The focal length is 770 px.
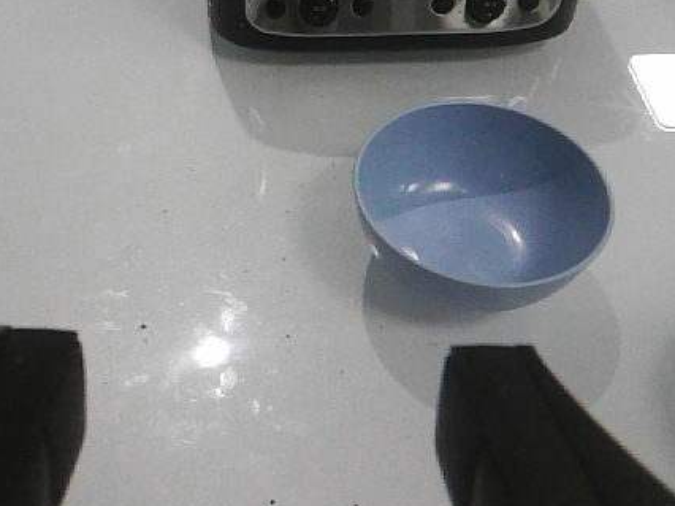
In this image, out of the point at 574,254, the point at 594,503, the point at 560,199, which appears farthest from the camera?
the point at 560,199

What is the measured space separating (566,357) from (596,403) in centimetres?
2.8

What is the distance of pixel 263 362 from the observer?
0.410 metres

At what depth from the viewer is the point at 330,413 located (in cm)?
39.5

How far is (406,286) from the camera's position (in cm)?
44.8

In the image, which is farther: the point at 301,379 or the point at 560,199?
the point at 560,199

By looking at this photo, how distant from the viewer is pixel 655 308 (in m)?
0.449

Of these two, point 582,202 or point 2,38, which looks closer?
point 582,202

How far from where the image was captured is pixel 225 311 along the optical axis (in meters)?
0.428

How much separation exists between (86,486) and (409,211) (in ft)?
0.781

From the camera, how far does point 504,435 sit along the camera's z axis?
3.63 inches

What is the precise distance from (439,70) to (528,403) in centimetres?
49.9

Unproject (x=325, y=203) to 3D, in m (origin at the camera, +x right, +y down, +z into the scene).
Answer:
(-0.007, -0.031, 0.484)

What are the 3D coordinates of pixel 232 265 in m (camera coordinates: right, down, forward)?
(-0.061, 0.007, 0.449)

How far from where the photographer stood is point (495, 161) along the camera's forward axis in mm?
476

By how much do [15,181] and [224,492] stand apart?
246mm

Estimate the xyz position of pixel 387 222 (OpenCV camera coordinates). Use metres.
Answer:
(0.030, -0.018, 0.469)

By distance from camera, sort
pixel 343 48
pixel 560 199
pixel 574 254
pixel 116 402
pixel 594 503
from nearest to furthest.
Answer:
pixel 594 503 < pixel 116 402 < pixel 574 254 < pixel 560 199 < pixel 343 48

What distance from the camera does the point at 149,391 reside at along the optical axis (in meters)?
0.395

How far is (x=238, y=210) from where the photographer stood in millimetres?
476

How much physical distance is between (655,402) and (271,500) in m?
0.199

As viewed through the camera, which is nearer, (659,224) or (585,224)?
(585,224)

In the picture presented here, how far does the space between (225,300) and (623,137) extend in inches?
11.50
